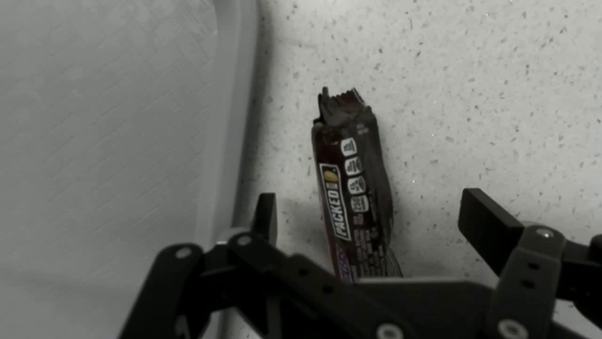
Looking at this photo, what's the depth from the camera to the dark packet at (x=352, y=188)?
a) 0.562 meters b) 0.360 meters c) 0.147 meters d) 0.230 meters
c)
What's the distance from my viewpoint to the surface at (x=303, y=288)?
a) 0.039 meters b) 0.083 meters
b)
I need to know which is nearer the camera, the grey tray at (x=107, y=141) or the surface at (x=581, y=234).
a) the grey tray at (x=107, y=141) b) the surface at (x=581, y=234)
a)
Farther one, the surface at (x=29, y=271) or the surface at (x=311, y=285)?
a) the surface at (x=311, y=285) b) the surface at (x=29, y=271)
b)
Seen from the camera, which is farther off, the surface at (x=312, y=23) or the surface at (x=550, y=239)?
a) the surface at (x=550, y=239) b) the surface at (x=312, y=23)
b)
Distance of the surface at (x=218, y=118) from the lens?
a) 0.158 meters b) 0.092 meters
a)
